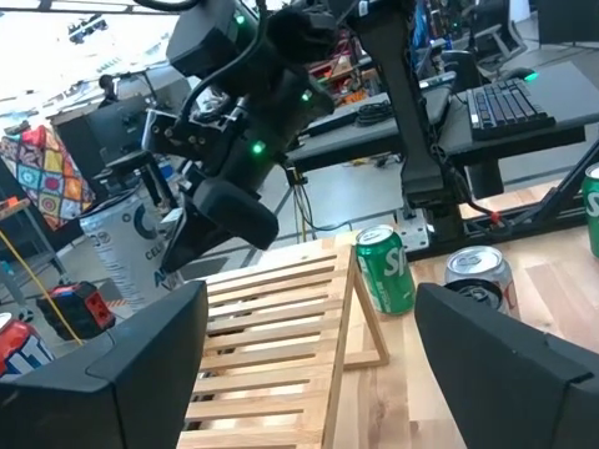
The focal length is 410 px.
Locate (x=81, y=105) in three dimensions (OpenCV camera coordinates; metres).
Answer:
(-2.723, -1.488, 4.877)

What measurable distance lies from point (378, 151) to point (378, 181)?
2538 millimetres

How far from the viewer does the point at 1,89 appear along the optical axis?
14.892ft

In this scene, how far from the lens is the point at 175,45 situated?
0.968 ft

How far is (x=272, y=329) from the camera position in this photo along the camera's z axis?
1.193ft

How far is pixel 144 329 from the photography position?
73 millimetres

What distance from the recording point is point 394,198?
3079 millimetres

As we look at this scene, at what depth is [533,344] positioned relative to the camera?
71mm

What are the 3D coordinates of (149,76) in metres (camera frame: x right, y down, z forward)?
(-1.912, -1.874, 5.017)

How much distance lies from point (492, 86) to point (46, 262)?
4.211 metres

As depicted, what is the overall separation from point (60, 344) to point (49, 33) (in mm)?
3838

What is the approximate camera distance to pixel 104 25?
481.1cm

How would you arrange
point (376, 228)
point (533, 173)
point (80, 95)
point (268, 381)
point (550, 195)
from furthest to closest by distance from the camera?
point (80, 95), point (533, 173), point (550, 195), point (376, 228), point (268, 381)

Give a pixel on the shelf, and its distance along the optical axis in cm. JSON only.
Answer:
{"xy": [272, 326], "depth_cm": 37.7}

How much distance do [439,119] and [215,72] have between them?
32.91 inches

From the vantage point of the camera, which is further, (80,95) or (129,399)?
(80,95)

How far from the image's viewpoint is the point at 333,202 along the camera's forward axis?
11.369ft
